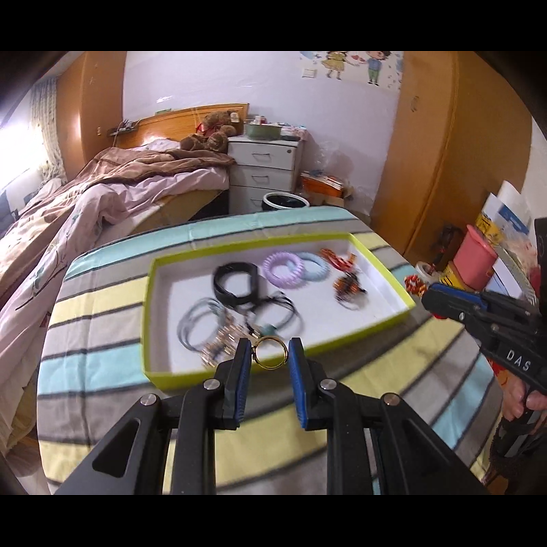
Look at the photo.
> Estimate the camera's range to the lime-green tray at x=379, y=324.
19 centimeters
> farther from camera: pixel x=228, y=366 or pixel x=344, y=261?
pixel x=344, y=261
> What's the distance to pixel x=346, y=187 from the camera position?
136 centimeters
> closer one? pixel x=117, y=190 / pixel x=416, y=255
pixel x=117, y=190
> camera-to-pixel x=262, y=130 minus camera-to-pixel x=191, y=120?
-28 centimeters
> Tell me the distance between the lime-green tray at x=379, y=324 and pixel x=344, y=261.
12 centimeters
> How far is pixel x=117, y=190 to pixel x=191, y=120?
117 centimeters
